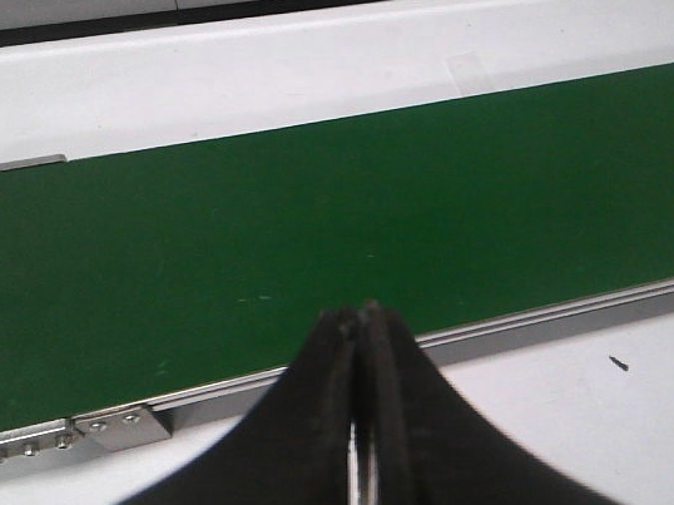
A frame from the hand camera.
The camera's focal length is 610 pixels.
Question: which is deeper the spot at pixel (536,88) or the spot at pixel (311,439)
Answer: spot at pixel (536,88)

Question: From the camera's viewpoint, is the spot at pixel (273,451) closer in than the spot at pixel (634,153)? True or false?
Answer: true

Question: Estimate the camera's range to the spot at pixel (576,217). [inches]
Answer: 14.0

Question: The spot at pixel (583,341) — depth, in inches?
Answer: 15.5

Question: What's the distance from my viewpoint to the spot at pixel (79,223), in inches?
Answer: 13.5

